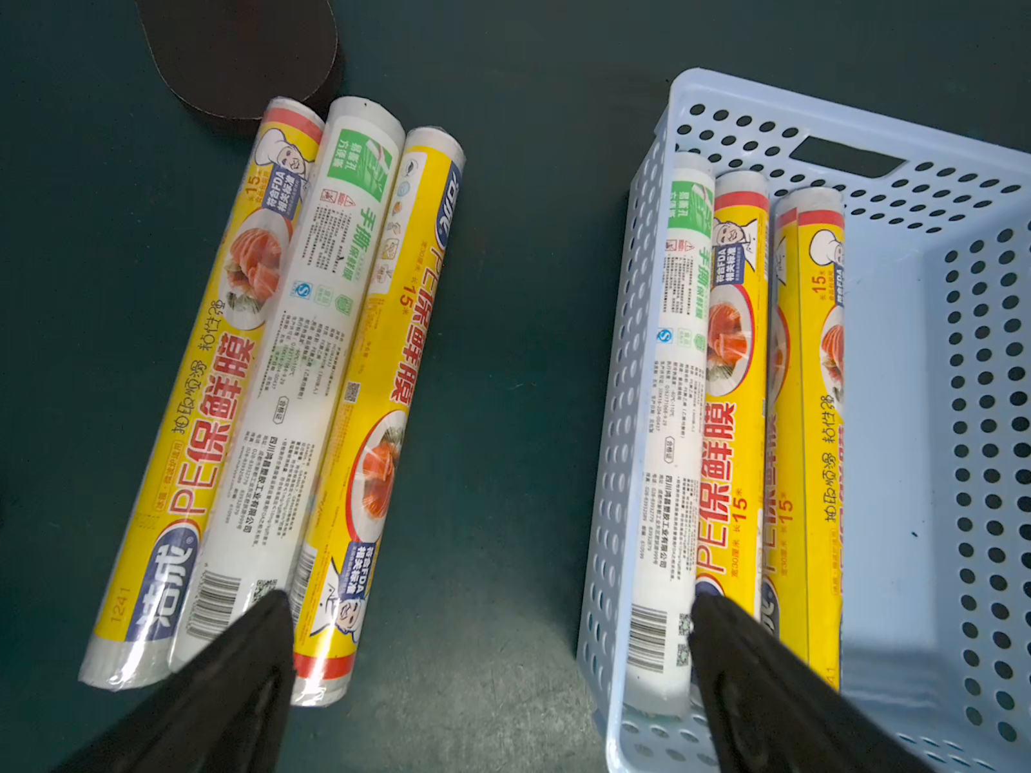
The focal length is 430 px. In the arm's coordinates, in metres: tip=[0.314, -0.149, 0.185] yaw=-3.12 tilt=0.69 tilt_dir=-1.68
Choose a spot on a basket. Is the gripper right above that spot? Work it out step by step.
Basket: pixel (992, 402)
Spot straight below the gripper: (470, 530)
Offset right in the image ≈ 0.329 m
Offset up in the image ≈ 0.071 m
Image right, in the arm's axes = (cos(yaw), sin(yaw)) = (cos(-3.12), sin(-3.12)) = (-1.000, -0.022)
Image up, in the arm's axes = (-sin(yaw), cos(yaw)) = (0.022, -1.000)
Move = offset right × image right + offset up × image up = 0.329 × (-1.000, -0.022) + 0.071 × (0.022, -1.000) = (-0.327, -0.078) m
Goal = tip + move = (0.314, -0.149) + (-0.327, -0.078) = (-0.013, -0.227) m
Distance to move = √((-0.327)² + (-0.078)²) = 0.336 m
Lined up (within 0.02 m)? 0.336 ≥ 0.02, so no
